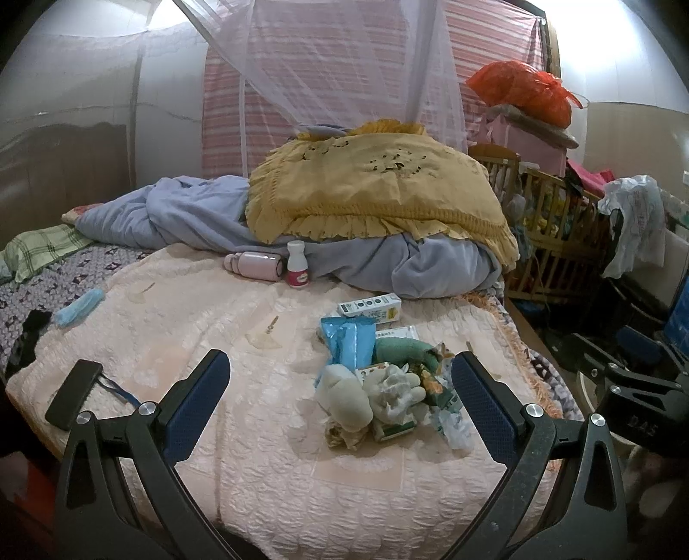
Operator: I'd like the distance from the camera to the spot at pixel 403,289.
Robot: 20.9 in
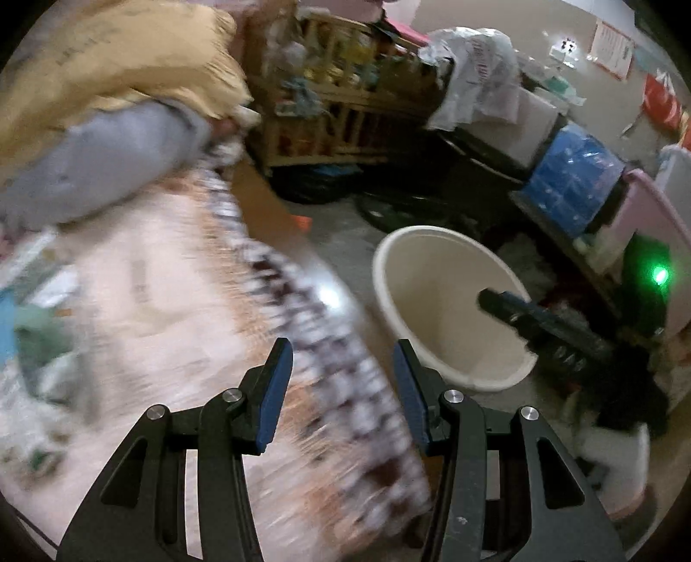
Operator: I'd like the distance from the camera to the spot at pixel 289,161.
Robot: 37.7 in
